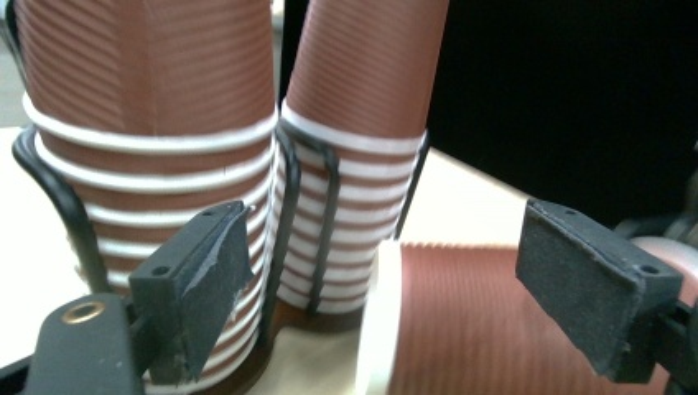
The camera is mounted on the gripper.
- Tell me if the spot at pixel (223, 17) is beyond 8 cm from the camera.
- Yep.
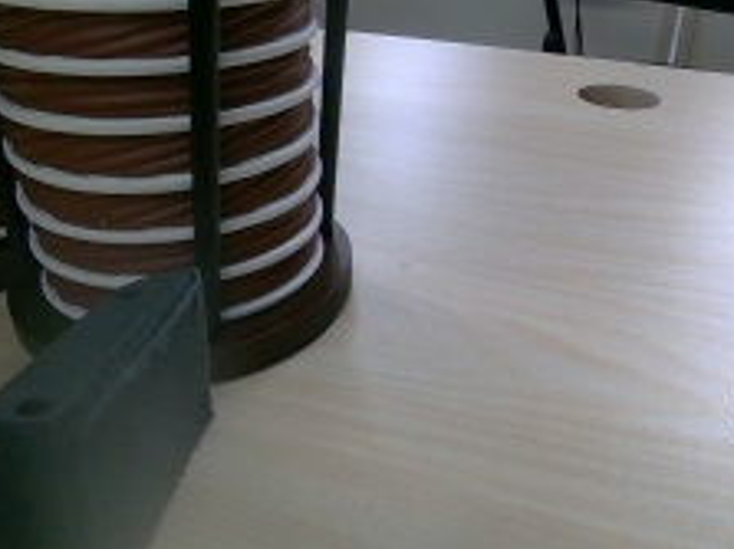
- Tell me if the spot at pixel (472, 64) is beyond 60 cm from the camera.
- Nope.
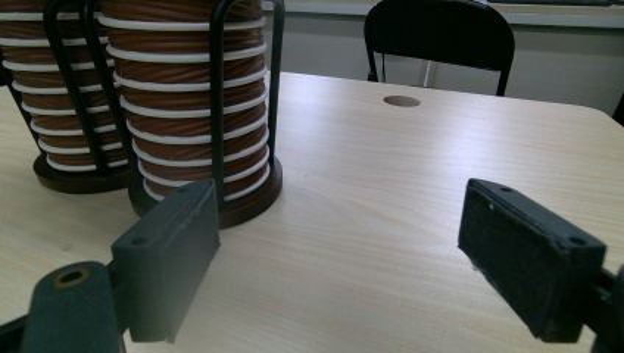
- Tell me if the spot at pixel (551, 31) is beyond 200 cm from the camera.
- Nope.
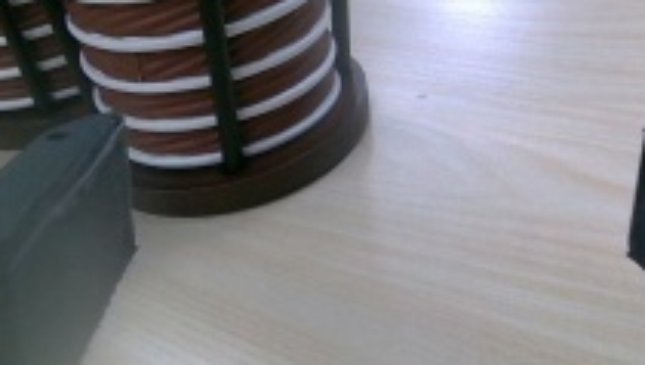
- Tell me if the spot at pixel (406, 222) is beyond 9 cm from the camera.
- Yep.
